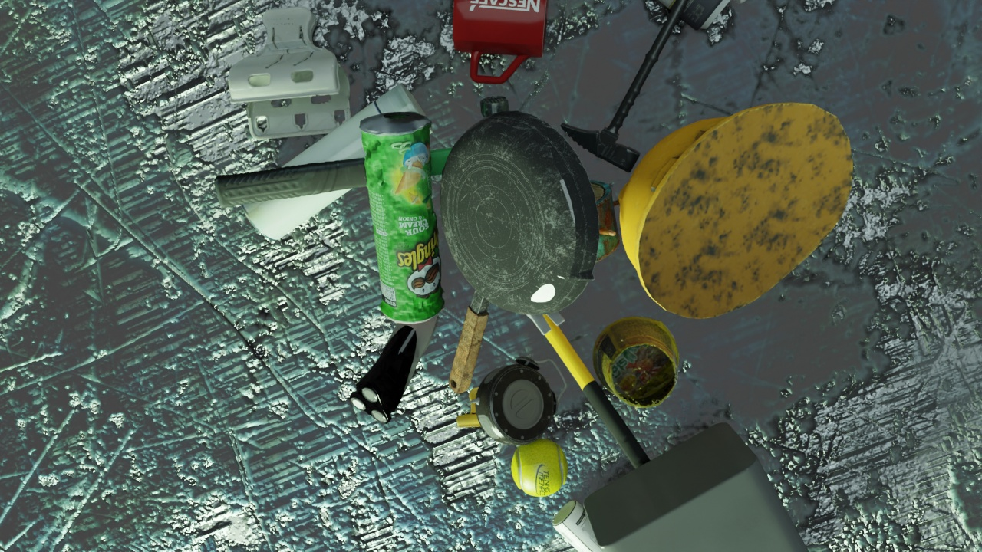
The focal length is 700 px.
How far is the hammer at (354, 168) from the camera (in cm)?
76.8
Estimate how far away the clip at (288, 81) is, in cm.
79.7
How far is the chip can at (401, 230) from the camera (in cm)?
74.6
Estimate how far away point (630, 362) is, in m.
0.722
